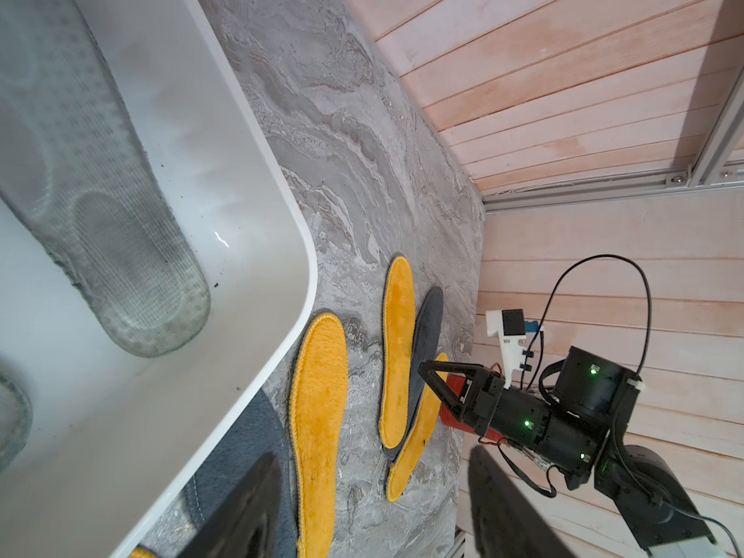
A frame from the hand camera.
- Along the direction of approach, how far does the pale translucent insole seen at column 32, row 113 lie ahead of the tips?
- About 10.6 centimeters along the axis.
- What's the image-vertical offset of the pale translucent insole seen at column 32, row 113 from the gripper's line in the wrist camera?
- The pale translucent insole seen at column 32, row 113 is 9.0 centimeters up.
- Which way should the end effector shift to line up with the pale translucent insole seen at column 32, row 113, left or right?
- left
